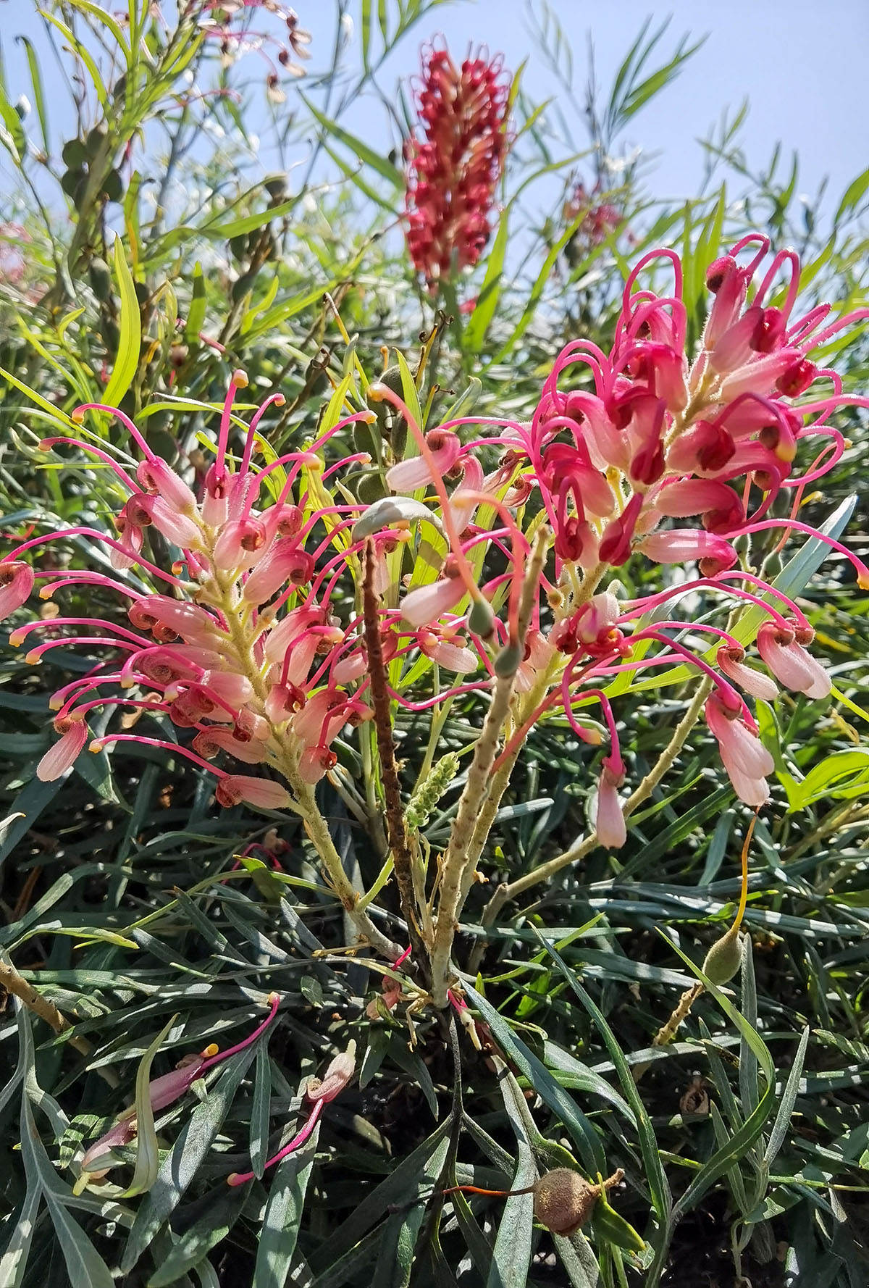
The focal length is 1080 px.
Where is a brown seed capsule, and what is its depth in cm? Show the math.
Position in the image: (568, 1199)
Edge pixels: (534, 1215), (623, 1172)
Size in the image = sqrt((623 - 534)**2 + (1215 - 1172)**2) = 99 px
Real size ~ 2.2 cm
Distance from the camera = focal length * real size / size in the image = 1080 * 2.2 / 99 = 24.0 cm
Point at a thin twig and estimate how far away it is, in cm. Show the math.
Position in the image: (389, 756)
Edge pixels: (366, 544), (420, 965)
Size in the image = sqrt((420 - 366)**2 + (965 - 544)**2) = 424 px
Real size ~ 9.5 cm
Distance from the camera = focal length * real size / size in the image = 1080 * 9.5 / 424 = 24.2 cm
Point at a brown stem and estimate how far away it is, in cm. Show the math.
Position in the image: (478, 786)
Edge pixels: (435, 1002), (544, 531)
Size in the image = sqrt((544 - 435)**2 + (1002 - 531)**2) = 483 px
Real size ~ 11.1 cm
Distance from the camera = focal length * real size / size in the image = 1080 * 11.1 / 483 = 24.8 cm
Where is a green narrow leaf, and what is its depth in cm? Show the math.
Position in the image: (628, 1091)
Edge pixels: (539, 934), (667, 1223)
Size in the image = sqrt((667 - 539)**2 + (1223 - 934)**2) = 316 px
Real size ~ 7.7 cm
Distance from the camera = focal length * real size / size in the image = 1080 * 7.7 / 316 = 26.3 cm
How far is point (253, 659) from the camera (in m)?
0.278
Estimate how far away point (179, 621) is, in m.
0.263
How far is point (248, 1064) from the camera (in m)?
0.287
